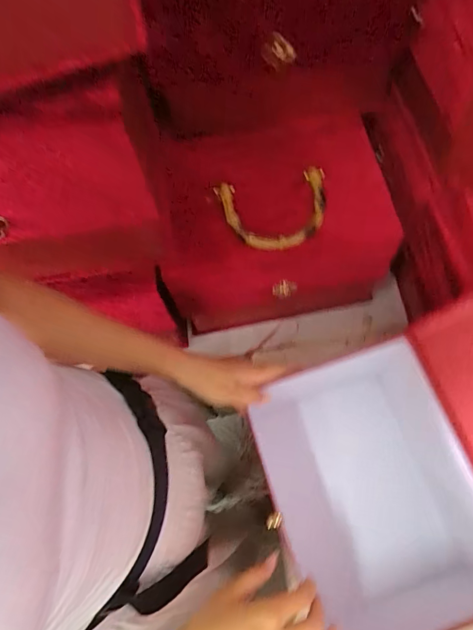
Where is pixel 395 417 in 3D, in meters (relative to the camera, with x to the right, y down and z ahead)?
(0.236, 0.156, 0.530)

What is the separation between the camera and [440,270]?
573mm

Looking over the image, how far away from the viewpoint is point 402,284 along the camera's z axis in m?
0.71

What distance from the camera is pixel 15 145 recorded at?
0.35m

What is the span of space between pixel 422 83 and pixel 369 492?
1.851ft

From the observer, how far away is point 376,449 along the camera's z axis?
21.16 inches

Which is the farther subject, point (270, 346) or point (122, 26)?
point (270, 346)

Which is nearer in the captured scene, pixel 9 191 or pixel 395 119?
pixel 9 191

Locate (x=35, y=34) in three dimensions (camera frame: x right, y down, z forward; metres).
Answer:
(-0.168, -0.234, 0.400)

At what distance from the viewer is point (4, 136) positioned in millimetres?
343

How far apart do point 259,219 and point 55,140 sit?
0.26m

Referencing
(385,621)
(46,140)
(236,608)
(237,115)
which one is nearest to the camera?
(236,608)

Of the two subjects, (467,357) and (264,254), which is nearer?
(467,357)

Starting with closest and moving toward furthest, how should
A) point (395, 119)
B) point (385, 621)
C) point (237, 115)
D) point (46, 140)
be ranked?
1. point (46, 140)
2. point (385, 621)
3. point (395, 119)
4. point (237, 115)

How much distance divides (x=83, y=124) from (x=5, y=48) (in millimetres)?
154

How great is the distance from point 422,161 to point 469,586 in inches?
21.74

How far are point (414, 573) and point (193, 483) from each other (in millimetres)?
329

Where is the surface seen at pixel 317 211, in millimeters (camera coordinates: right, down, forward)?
(106, -121, 502)

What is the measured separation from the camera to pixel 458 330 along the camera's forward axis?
0.38 meters

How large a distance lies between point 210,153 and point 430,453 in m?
0.52

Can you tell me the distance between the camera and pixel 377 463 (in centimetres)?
53.2

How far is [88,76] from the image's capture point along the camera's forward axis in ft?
1.10

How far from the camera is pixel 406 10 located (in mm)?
454
